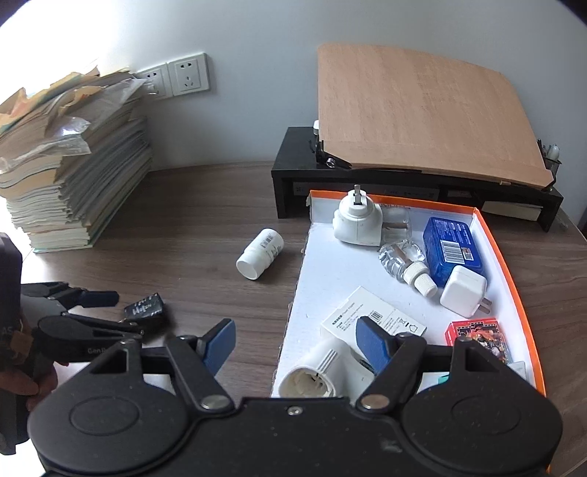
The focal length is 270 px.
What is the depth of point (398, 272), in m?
0.27
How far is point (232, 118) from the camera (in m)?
0.49
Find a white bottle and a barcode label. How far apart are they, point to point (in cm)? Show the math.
White bottle: at (266, 246), depth: about 29.9 cm
Barcode label: at (451, 249), depth: about 26.7 cm
Difference in the image plane: about 20.4 cm
Depth difference = 29.9 - 26.7 = 3.2 cm
Total distance = sqrt(difference in the image plane^2 + depth difference^2) = sqrt(20.4^2 + 3.2^2) = 20.6 cm
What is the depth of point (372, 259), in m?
0.31
